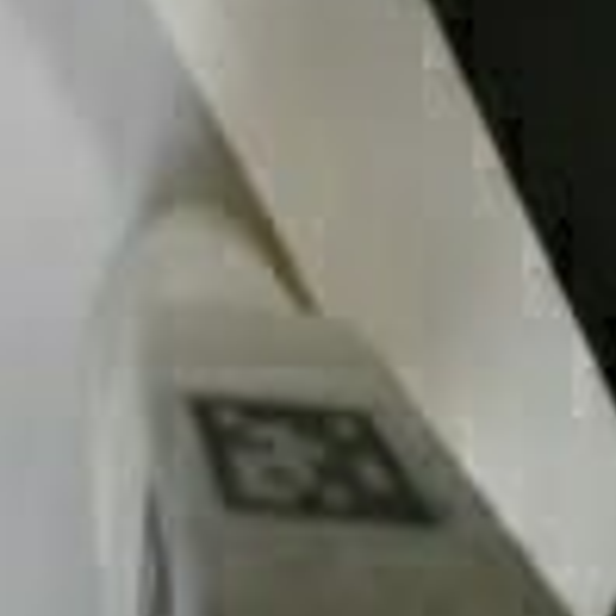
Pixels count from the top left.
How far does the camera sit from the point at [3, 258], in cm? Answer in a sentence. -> It's about 15.0 cm away.
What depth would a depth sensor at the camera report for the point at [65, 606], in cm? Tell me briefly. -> 15.9 cm.
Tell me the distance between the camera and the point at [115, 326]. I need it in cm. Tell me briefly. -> Around 15.4 cm.
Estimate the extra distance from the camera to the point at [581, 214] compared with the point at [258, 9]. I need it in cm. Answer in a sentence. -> The gap is 4.5 cm.
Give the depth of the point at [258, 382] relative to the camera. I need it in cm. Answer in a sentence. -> That's 11.5 cm.
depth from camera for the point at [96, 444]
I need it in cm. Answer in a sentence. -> It's 15.6 cm away.
